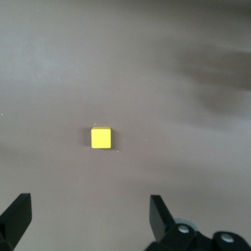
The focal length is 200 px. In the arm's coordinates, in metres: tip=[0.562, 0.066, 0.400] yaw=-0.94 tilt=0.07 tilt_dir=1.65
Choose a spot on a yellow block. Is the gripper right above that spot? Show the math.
Yellow block: at (100, 138)
Spot straight below the gripper: (108, 138)
Offset right in the picture ≈ -0.019 m
Offset up in the picture ≈ 0.001 m
Picture right, in the arm's axes = (cos(yaw), sin(yaw)) = (cos(-0.94), sin(-0.94)) = (0.590, -0.808)
Picture up, in the arm's axes = (-sin(yaw), cos(yaw)) = (0.808, 0.590)
Move = offset right × picture right + offset up × picture up = -0.019 × (0.590, -0.808) + 0.001 × (0.808, 0.590) = (-0.010, 0.016) m
Goal = tip + move = (0.562, 0.066) + (-0.010, 0.016) = (0.552, 0.082) m
Length of the move = √((-0.010)² + 0.016²) = 0.019 m
Lined up (within 0.02 m)? 0.019 < 0.02, so yes
